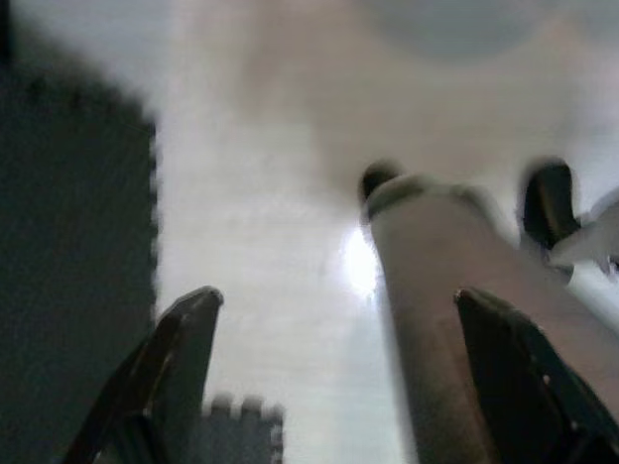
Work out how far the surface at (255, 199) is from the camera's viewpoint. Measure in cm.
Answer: Roughly 63.4 cm.
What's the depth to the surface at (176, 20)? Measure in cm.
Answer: Roughly 60.3 cm.
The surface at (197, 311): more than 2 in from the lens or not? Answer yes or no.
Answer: Yes.
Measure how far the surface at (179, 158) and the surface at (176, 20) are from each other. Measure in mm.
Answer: Roughly 204 mm.
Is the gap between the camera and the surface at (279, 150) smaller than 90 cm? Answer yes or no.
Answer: Yes.
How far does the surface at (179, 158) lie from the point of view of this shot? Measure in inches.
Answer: Roughly 25.0 in.
